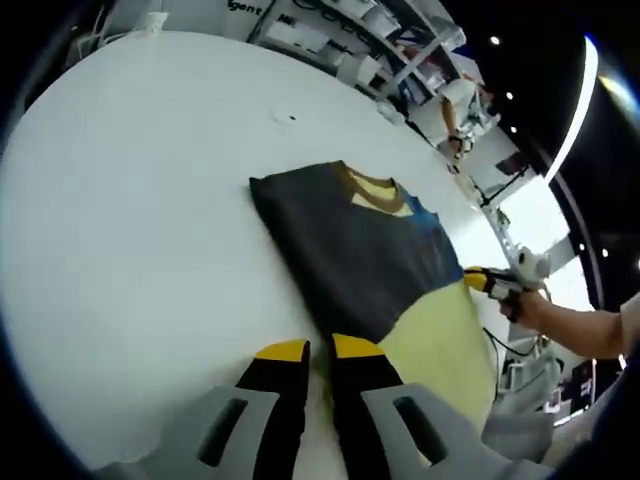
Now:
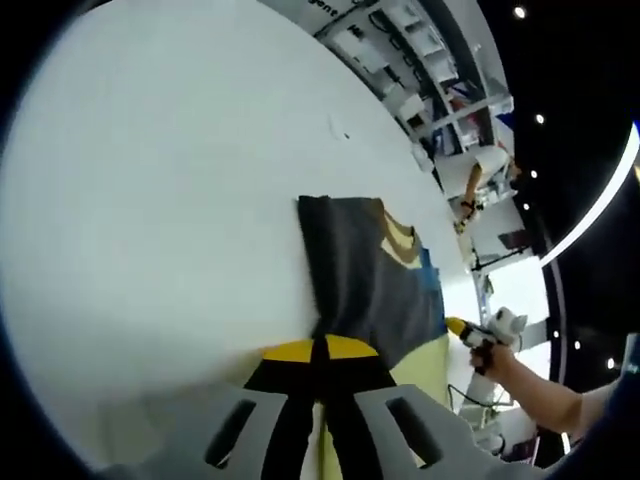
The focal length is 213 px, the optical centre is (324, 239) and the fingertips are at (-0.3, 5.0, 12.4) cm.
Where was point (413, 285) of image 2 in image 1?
[407, 233]
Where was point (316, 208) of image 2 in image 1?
[263, 188]
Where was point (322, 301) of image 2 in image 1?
[300, 274]
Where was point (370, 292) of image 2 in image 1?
[352, 249]
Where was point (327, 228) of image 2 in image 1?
[281, 203]
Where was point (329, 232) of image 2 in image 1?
[284, 206]
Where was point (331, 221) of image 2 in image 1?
[283, 195]
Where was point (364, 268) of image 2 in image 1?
[337, 229]
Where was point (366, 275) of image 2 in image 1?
[341, 234]
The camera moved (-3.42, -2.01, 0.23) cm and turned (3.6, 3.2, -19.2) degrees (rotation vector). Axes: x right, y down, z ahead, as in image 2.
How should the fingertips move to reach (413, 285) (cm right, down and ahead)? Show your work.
Same point in image 1: (407, 233)
Lens distortion: too large to triangulate
Depth by eye: about 26.9 cm
Right of the camera: about 12.3 cm
Down from the camera: about 6.3 cm
Offset = (right, down, depth) - fingertips = (12.3, 6.3, 26.9) - (-0.3, 5.0, 12.4) = (12.6, 1.3, 14.5) cm
Between the fingers? no
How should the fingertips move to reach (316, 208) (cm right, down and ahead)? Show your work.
Same point in image 1: (263, 188)
Lens distortion: small
Without the rotation = (263, 188) rotated by (-3.6, -3.2, 19.2) degrees = (269, 182)
Parallax in x = 269 - 316 = -47 px
Pixels from centre = 269 - 324 = -55 px
Depth = (focal length * move right - pixels from centre * move ahead) / parallax = (213 * (-3.42) - (-55) * 0.23) / (-47) = (-728.46 - (-12.65)) / (-47) = -715.81 / (-47) = 15.2 cm
Right of the camera = (x - centre x) * depth / focal length = (316 - 324) * 15.2 / 213 = -0.6 cm
Down from the camera = (y - centre y) * depth / focal length = (208 - 239) * 15.2 / 213 = -2.2 cm
Offset = (right, down, depth) - fingertips = (-0.6, -2.2, 15.2) - (-0.3, 5.0, 12.4) = (-0.3, -7.2, 2.8) cm
Between the fingers? no
